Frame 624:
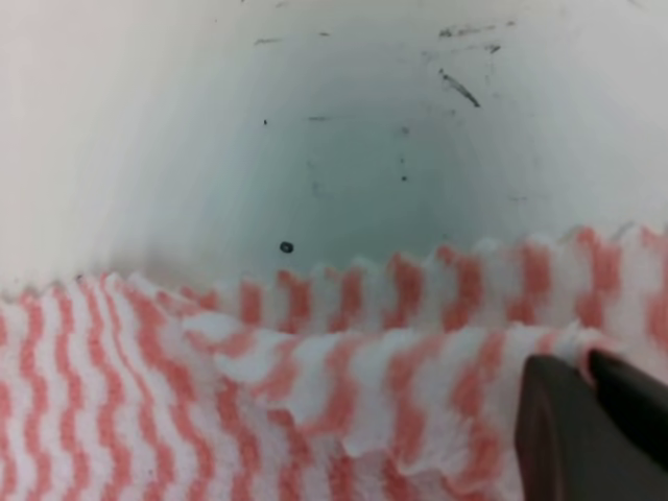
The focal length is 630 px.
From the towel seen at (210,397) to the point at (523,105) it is 10.4 centimetres.
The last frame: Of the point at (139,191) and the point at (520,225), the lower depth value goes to the point at (520,225).
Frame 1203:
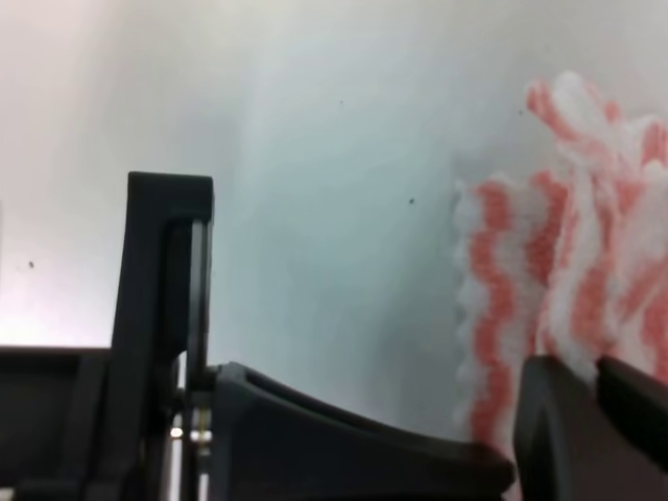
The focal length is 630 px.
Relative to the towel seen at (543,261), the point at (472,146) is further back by 2.5 centimetres.
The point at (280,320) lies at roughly 19.4 centimetres from the camera.
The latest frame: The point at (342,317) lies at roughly 18.5 centimetres from the camera.
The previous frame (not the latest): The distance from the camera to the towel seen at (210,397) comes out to 15.8 centimetres.
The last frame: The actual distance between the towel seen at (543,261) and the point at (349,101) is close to 7.5 centimetres.
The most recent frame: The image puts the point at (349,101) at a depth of 18.3 centimetres.
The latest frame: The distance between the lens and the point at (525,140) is 15.9 centimetres.
